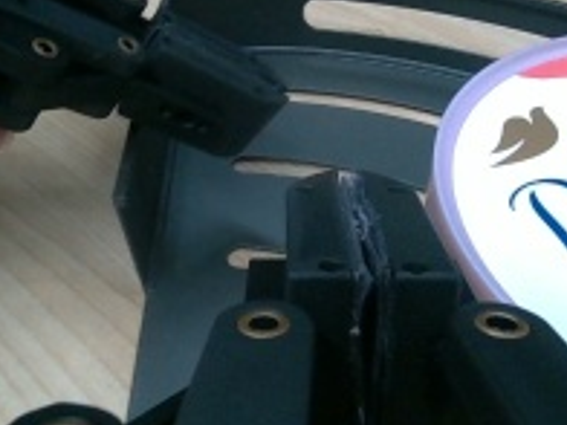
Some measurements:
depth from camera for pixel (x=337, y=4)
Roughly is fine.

~26 centimetres

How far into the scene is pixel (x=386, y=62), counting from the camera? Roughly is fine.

~25 centimetres

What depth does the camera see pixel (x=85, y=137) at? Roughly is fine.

~23 centimetres

